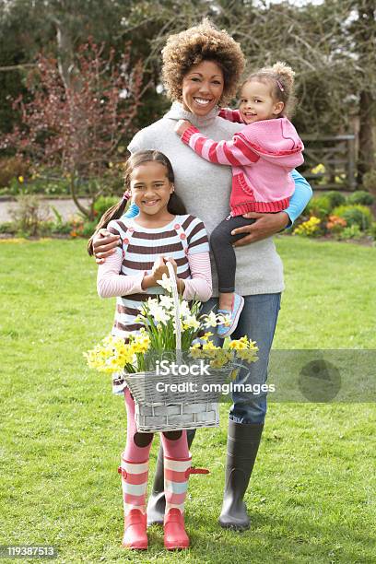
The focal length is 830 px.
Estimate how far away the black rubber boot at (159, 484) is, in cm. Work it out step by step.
Opposite edges: (187, 430), (152, 525)
Actual size ≈ 39.5 cm
Size in the image = √((187 - 152)² + (525 - 430)²) = 101 px
Depth = focal length · actual size / size in the image = 830 · 39.5 / 101 = 324.6 cm
